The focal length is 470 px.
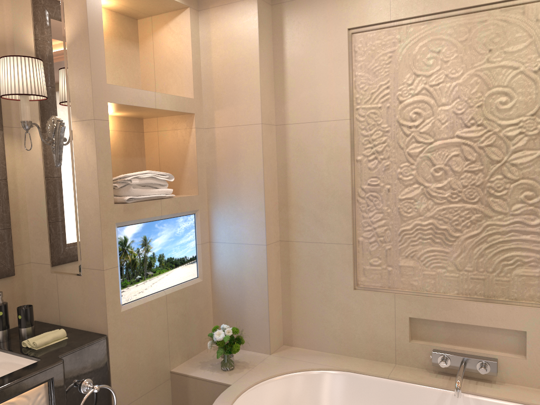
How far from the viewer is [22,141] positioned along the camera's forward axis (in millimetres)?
2187

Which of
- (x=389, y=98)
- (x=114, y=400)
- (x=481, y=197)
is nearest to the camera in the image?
(x=114, y=400)

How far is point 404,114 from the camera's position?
2.26 m

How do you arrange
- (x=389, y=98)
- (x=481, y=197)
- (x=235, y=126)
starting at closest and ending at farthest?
(x=481, y=197)
(x=389, y=98)
(x=235, y=126)

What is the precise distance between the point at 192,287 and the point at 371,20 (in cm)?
164

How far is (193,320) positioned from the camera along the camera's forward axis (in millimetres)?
2540

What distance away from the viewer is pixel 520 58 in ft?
6.57

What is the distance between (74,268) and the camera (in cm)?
208

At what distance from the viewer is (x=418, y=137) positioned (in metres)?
2.23

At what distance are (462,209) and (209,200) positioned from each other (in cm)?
132

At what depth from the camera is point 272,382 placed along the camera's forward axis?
2270 mm

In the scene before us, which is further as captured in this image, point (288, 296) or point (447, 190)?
point (288, 296)

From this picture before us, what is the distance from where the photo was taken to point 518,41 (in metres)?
2.00

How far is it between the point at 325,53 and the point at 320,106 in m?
0.27

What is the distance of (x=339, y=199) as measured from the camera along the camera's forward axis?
2.42 meters

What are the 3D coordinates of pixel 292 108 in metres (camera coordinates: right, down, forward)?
(0.12, -0.50, 2.51)

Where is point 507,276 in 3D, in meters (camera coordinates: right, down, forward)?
(1.07, 0.33, 2.10)

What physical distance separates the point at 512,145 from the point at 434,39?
0.60 metres

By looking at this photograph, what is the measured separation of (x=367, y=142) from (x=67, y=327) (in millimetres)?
1678

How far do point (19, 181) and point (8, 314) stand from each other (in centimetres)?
61

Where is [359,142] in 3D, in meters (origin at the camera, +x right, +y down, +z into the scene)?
(0.46, -0.30, 2.37)

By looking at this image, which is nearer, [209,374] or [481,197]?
[481,197]
